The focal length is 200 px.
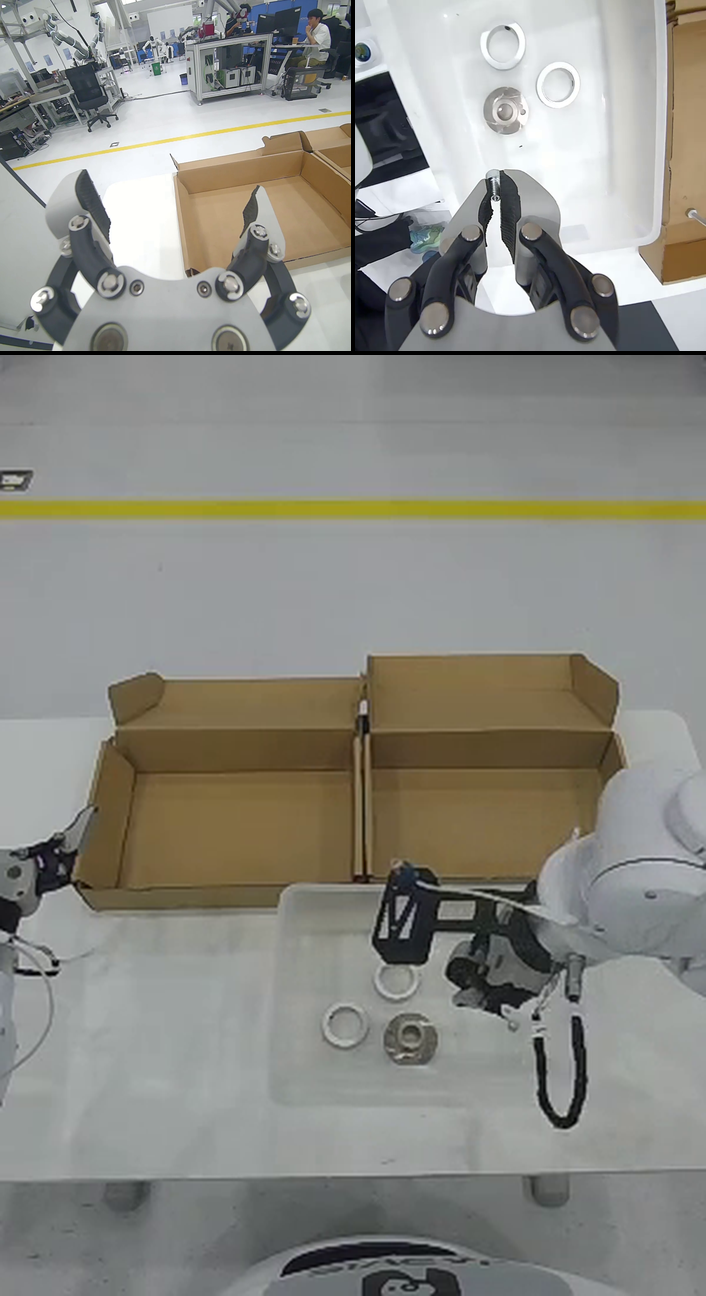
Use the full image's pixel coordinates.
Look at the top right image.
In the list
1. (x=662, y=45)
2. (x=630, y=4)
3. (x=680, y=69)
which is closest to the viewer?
(x=662, y=45)

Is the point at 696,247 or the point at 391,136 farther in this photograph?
the point at 391,136

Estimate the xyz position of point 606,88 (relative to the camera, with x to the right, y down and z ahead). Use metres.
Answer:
(0.089, -0.105, 0.249)

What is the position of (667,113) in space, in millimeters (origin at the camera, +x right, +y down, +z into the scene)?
(131, -60, 201)

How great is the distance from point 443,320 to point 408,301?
1.9 centimetres

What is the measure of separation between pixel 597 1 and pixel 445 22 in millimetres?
169

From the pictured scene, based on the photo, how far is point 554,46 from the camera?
23.1 centimetres

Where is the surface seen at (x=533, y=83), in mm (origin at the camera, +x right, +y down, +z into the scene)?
(1, -110, 243)

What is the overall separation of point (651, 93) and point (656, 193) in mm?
91

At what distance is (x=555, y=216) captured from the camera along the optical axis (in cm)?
9.8

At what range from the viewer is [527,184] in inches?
4.33

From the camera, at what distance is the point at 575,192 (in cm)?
29.9

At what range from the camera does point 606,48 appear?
9.17 inches

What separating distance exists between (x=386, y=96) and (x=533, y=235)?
0.727 meters

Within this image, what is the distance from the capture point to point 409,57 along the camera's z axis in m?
0.154

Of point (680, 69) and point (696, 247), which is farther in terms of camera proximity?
point (696, 247)

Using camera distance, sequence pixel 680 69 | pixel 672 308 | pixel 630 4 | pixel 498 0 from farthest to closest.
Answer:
pixel 672 308
pixel 680 69
pixel 498 0
pixel 630 4

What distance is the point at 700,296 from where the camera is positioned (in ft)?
4.819

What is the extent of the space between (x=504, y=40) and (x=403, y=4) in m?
0.101

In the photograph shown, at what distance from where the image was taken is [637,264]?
35.2cm

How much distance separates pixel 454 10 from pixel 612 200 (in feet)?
1.034

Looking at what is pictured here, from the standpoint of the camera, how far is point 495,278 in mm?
362

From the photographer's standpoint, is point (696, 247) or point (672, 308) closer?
point (696, 247)
